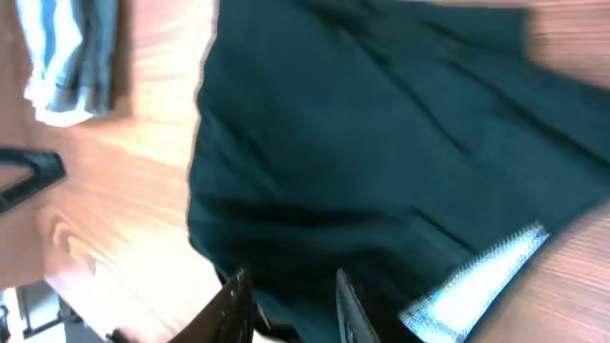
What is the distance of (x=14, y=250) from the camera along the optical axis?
2.432 ft

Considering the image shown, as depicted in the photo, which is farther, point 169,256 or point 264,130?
point 169,256

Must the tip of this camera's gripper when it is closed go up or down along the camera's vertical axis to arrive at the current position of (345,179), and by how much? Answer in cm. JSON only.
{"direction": "up", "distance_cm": 2.8}

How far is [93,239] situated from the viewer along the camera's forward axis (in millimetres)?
563

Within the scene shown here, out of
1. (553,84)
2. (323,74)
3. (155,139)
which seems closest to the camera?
(553,84)

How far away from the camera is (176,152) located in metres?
0.38

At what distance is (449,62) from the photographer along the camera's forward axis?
18.1 centimetres

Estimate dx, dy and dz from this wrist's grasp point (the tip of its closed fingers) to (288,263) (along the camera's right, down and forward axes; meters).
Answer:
(-0.011, 0.038, 0.149)

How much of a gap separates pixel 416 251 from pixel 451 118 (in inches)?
3.55

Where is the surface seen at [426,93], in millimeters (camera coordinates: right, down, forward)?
(77, -48, 191)

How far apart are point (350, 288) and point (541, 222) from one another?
0.506 ft

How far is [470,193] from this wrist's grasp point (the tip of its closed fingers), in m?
0.14

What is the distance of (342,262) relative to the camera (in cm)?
23.8

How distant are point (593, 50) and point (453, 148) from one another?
0.08 metres

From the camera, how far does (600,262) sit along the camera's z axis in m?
0.17

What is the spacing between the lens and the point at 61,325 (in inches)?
80.51

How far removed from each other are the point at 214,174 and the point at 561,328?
26.0cm

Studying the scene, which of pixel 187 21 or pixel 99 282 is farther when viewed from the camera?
pixel 99 282

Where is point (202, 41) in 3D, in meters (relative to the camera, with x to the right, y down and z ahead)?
(-0.104, -0.135, 0.321)

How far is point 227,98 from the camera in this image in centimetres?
24.6

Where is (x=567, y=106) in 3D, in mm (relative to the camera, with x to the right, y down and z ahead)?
(138, -34, 159)

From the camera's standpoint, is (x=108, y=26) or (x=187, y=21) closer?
(x=187, y=21)

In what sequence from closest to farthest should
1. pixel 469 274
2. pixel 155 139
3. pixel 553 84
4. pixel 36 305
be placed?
pixel 553 84, pixel 469 274, pixel 155 139, pixel 36 305

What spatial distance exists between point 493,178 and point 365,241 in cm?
9.3

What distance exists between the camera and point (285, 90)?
25.6 cm

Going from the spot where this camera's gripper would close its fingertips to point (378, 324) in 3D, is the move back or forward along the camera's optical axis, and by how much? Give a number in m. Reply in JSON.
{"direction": "back", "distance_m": 0.034}

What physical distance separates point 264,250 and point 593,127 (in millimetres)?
217
